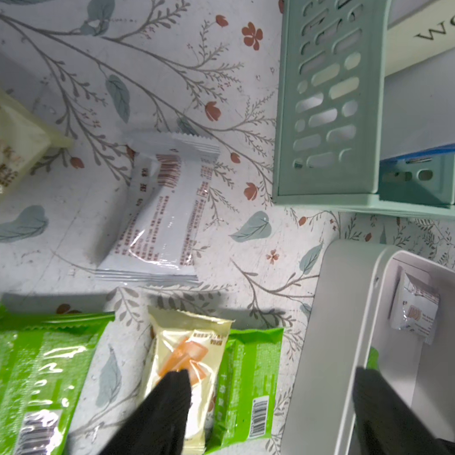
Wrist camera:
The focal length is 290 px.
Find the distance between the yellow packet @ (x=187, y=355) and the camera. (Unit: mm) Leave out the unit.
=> 169
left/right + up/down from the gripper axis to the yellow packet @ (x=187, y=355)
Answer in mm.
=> left: 47, then down: 54
